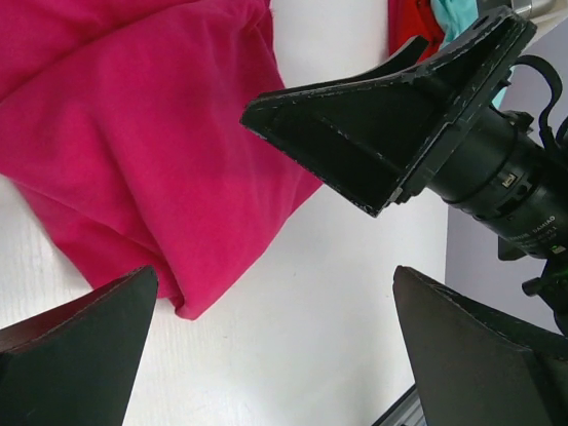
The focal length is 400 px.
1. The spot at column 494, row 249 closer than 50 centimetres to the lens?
No.
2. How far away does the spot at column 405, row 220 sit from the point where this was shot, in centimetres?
About 58.8 centimetres from the camera.
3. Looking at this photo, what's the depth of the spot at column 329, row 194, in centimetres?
43.9 centimetres from the camera.
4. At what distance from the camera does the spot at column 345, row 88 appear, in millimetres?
About 181 millimetres from the camera.
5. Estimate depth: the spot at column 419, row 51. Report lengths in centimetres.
The depth is 27.3 centimetres.
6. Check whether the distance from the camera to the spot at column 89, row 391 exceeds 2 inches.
Yes.
